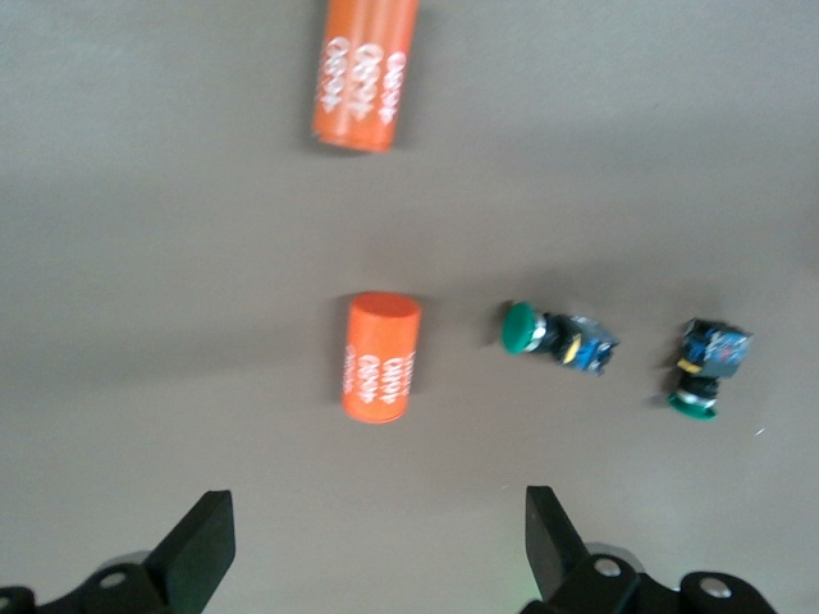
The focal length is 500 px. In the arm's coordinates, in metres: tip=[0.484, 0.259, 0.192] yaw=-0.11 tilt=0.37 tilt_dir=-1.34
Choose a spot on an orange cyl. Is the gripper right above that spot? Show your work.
Orange cyl: pixel (367, 37)
Where the gripper would land: (360, 282)
Offset right in the image ≈ 0.012 m
Offset up in the image ≈ 0.147 m
Image right, in the arm's axes = (cos(yaw), sin(yaw)) = (cos(-0.11), sin(-0.11)) = (0.994, -0.110)
Image up, in the arm's axes = (-sin(yaw), cos(yaw)) = (0.110, 0.994)
Move = offset right · image right + offset up · image up = 0.012 · (0.994, -0.110) + 0.147 · (0.110, 0.994) = (0.028, 0.145) m
Target = tip + move = (0.484, 0.259) + (0.028, 0.145) = (0.512, 0.404) m
Distance to move = √(0.028² + 0.145²) = 0.148 m
Lined up (within 0.02 m)? 0.148 ≥ 0.02, so no
